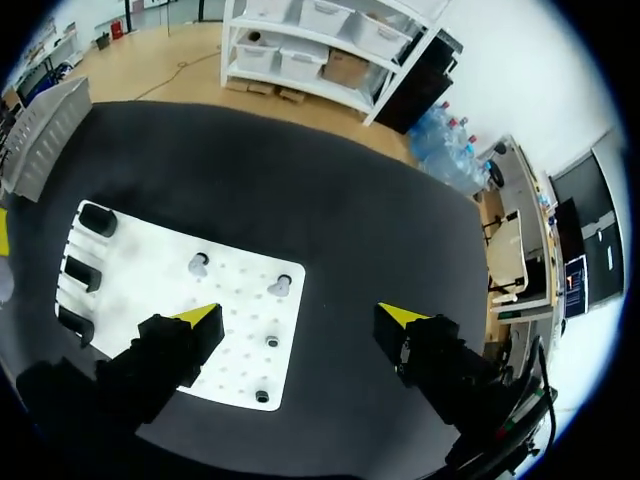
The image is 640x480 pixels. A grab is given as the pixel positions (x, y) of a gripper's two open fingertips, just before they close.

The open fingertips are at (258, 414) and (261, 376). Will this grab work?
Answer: Yes

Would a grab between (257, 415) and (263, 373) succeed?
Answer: Yes

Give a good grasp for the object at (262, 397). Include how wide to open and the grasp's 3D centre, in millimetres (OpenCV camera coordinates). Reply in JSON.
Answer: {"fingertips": [[261, 383], [262, 409]], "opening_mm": 31, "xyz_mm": [-42, 154, 152]}

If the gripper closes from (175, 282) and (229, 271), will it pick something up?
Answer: Yes

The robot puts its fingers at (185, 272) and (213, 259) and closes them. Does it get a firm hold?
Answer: Yes

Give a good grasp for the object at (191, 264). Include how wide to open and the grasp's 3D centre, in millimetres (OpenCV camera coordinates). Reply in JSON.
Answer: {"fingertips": [[177, 279], [224, 256]], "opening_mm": 50, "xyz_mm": [-96, 32, 171]}

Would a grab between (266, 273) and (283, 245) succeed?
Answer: No

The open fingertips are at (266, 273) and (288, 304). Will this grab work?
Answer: Yes

